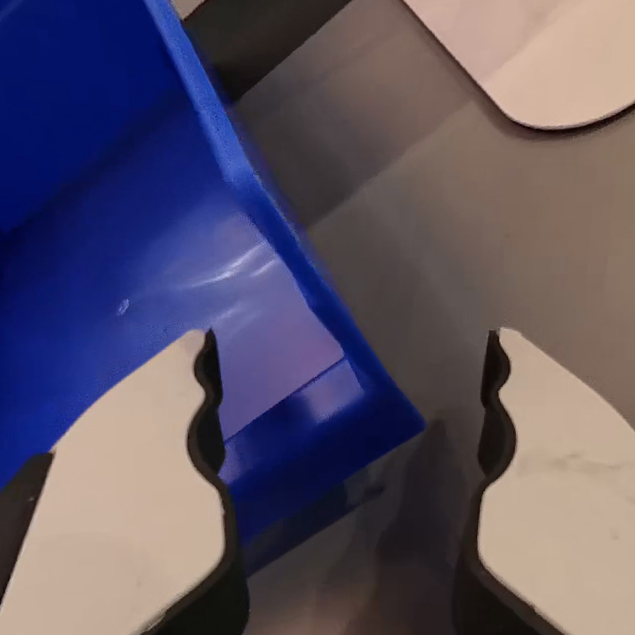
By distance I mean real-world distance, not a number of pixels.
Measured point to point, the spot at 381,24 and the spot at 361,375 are 214 mm apart.
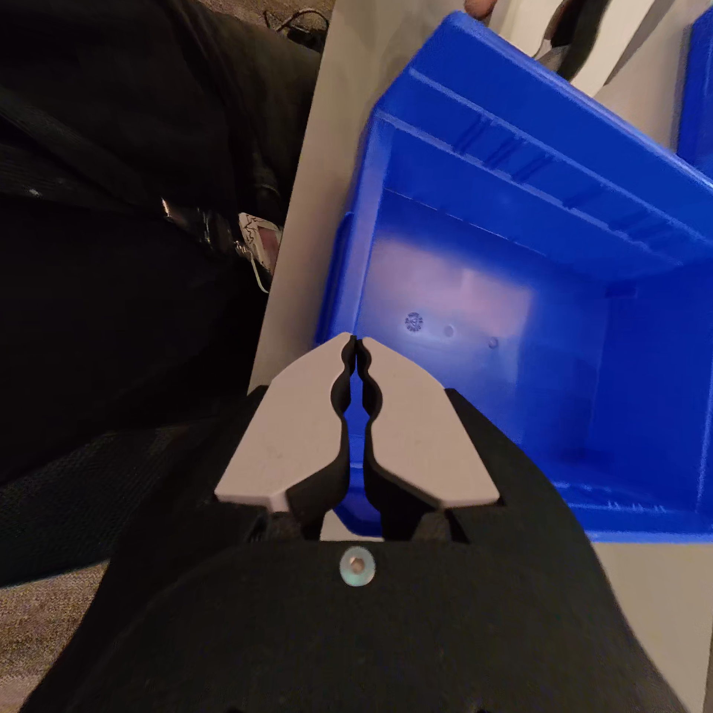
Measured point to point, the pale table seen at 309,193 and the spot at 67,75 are 121 mm apart.
